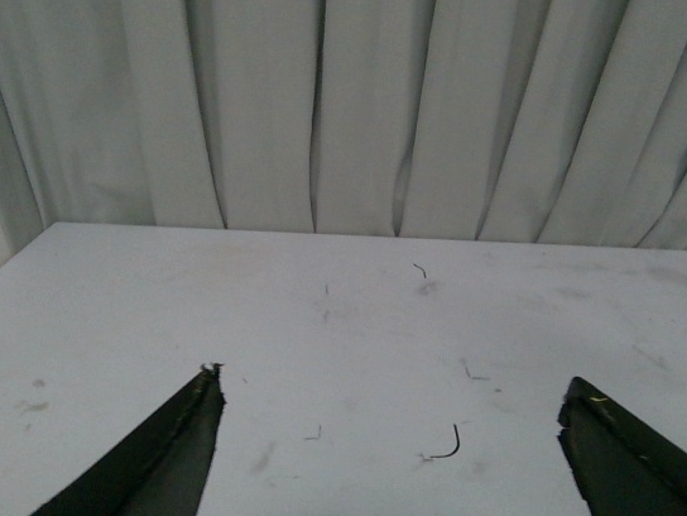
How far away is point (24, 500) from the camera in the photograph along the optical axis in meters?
0.34

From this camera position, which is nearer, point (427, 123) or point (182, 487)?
point (182, 487)

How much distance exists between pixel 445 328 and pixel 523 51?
1.019 ft

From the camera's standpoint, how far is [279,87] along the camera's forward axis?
570mm

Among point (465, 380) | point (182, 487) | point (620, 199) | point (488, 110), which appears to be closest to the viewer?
point (182, 487)

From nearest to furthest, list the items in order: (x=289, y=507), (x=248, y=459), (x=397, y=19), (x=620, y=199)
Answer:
(x=289, y=507), (x=248, y=459), (x=397, y=19), (x=620, y=199)

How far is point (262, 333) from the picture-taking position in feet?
1.68

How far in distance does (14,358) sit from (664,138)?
0.74 m

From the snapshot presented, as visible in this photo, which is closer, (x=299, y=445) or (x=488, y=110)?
(x=299, y=445)

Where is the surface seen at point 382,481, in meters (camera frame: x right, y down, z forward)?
(0.029, 0.166, 0.370)

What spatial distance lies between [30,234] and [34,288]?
137 mm

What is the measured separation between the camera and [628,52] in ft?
1.74

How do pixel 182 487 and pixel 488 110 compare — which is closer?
pixel 182 487

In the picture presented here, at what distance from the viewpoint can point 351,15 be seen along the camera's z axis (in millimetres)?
520

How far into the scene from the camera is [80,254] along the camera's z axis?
0.63 metres

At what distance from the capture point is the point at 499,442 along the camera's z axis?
0.41 m

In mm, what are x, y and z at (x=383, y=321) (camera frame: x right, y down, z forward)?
(42, 68, 539)

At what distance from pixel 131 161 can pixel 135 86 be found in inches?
4.30

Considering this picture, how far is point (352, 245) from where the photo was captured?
679 millimetres

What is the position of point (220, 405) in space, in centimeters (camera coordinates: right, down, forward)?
(-2.5, 3.0, 10.2)

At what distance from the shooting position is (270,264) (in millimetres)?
628

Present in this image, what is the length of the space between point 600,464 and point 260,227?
2.067 ft
